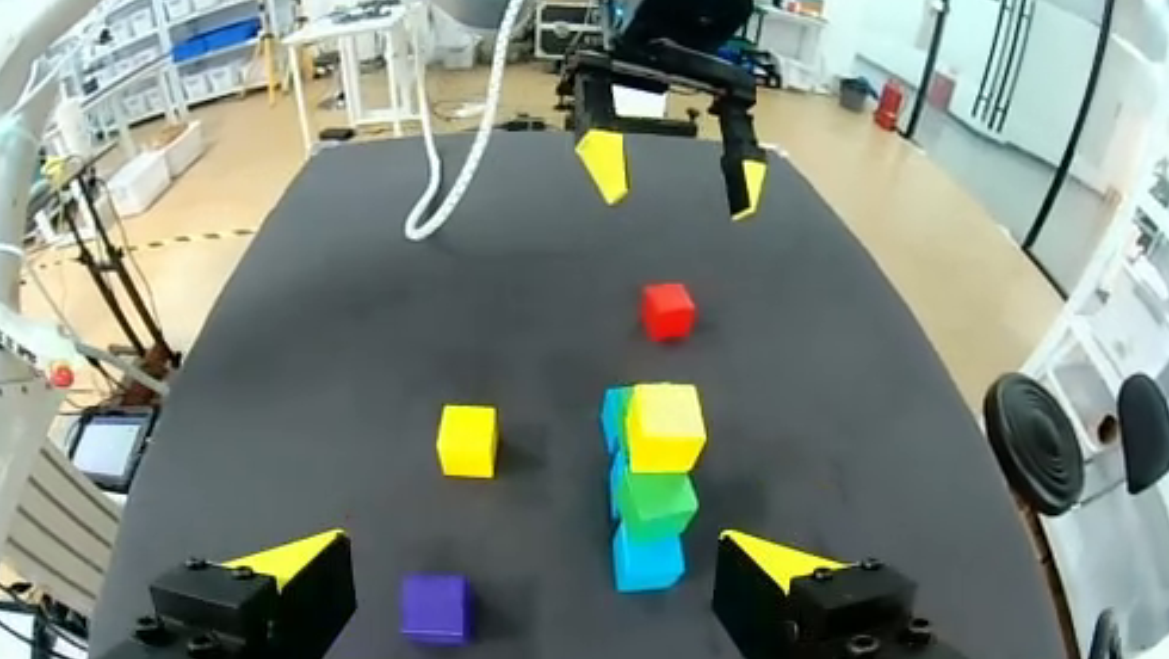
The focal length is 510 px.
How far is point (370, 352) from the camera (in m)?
0.36
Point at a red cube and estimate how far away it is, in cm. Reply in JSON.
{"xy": [666, 302], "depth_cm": 36.4}
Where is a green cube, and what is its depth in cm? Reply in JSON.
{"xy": [657, 504], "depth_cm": 22.0}
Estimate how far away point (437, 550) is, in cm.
26.0
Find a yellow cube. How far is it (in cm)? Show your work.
Position in the image: (471, 428)
Opposite edges: (467, 407), (467, 476)
Apparent span = 476 − 407 = 69 px
Real span ≈ 4.0 cm
Distance = focal length × real span / apparent span = 510 × 4.0 / 69 = 29.6 cm
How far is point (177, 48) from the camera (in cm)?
284.3
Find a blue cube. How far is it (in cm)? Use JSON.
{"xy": [650, 564], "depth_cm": 23.2}
